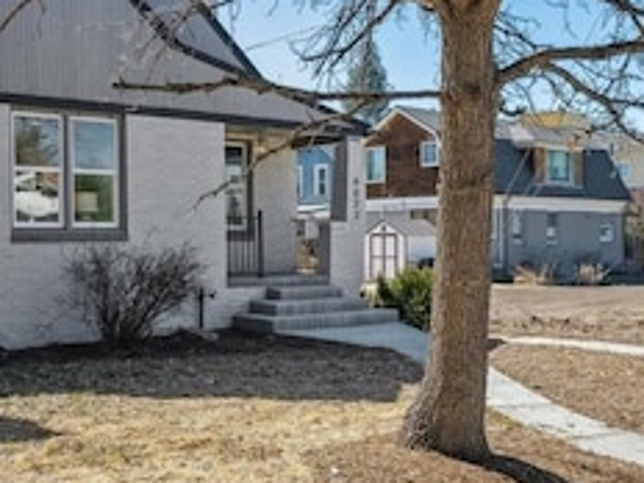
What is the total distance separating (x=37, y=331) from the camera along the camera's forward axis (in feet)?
41.5

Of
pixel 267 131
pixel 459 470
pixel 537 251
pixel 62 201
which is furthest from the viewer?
pixel 537 251

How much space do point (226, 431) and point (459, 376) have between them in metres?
2.20

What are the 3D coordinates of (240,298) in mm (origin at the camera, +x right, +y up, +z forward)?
(-1171, -830, 14799)

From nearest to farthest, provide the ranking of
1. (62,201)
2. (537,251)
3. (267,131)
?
(62,201) < (267,131) < (537,251)

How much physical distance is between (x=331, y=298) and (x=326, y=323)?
69 centimetres

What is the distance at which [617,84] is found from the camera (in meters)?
7.62

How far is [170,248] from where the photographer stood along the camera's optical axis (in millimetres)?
13797

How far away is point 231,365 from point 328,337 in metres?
2.66

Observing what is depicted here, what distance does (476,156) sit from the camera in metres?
6.32

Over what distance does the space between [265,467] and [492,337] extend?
8.66m

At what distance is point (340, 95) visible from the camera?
283 inches

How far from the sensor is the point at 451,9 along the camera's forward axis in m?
6.27

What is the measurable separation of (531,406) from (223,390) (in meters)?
3.03

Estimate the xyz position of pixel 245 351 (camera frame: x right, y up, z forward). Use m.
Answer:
(-0.94, -1.38, 12.76)

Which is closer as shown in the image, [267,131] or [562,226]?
[267,131]

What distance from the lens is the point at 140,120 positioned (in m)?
13.7

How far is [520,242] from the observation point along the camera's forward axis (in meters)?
37.9

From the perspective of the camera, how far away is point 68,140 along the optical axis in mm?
13046

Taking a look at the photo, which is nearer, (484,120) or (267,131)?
(484,120)

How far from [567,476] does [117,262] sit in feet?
26.2

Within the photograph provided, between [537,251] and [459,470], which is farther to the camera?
[537,251]

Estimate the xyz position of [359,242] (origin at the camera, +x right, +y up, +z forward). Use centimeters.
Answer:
(65, -2, 1667)
